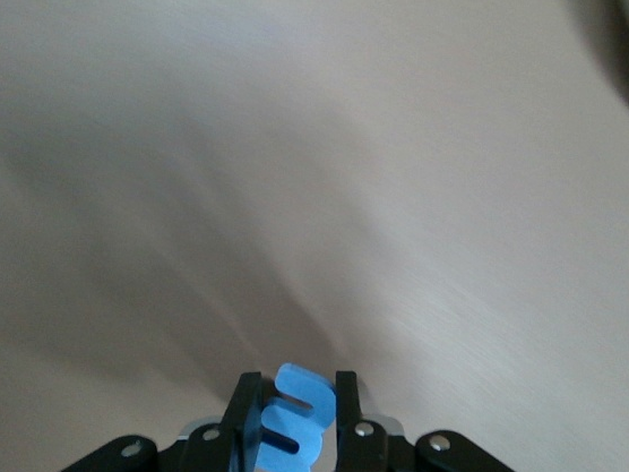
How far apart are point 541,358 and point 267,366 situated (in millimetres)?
105

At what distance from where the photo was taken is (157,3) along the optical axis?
0.530 ft

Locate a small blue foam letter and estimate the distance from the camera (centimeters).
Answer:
(295, 432), 15.3 centimeters

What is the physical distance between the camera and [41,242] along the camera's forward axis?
6.51 inches

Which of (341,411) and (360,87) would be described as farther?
(360,87)

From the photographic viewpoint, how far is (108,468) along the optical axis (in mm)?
103

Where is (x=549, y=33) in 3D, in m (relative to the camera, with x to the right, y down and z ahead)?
(0.088, -0.076, 0.159)

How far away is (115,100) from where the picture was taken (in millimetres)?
163

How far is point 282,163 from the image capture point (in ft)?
0.535

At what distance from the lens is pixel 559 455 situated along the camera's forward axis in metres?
0.166

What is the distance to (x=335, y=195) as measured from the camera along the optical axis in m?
0.163

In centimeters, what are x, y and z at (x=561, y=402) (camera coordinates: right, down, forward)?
(9.5, 6.4, 16.5)

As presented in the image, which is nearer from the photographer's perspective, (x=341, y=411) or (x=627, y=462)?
(x=341, y=411)

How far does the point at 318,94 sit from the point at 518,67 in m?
0.076

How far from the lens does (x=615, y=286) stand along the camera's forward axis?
163 mm

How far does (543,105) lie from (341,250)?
0.306ft

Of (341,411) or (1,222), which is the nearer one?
(341,411)

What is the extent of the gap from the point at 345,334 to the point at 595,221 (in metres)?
0.104
